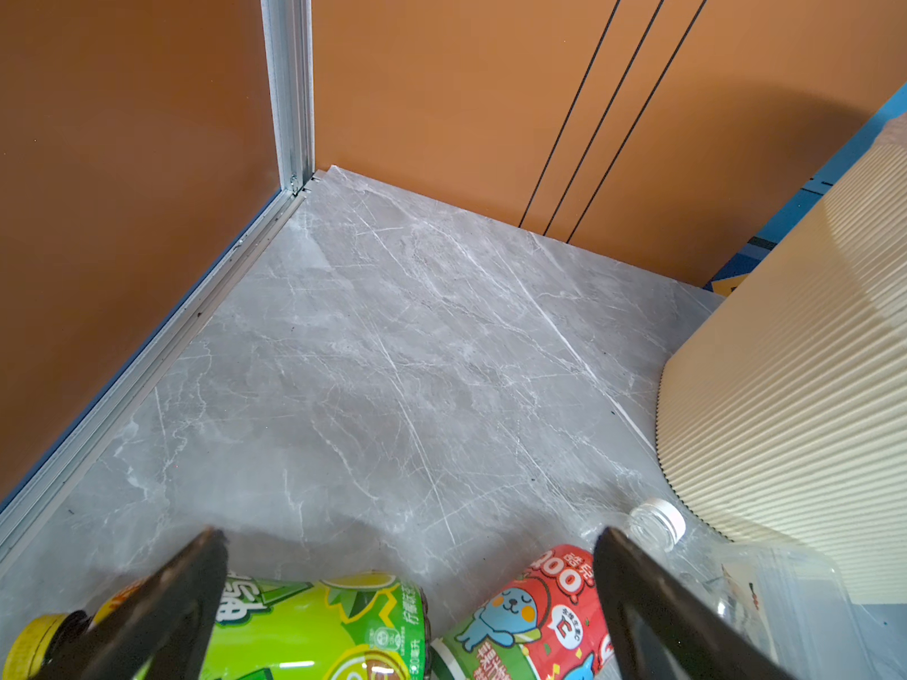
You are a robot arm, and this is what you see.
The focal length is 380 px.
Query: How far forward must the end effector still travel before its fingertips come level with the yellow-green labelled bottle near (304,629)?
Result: About 2.0 inches
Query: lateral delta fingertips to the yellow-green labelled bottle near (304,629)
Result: Left: 2.1 inches
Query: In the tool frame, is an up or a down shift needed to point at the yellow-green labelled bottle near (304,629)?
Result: Down
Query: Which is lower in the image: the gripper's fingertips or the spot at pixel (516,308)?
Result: The gripper's fingertips
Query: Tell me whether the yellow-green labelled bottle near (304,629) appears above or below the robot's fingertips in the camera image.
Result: Below
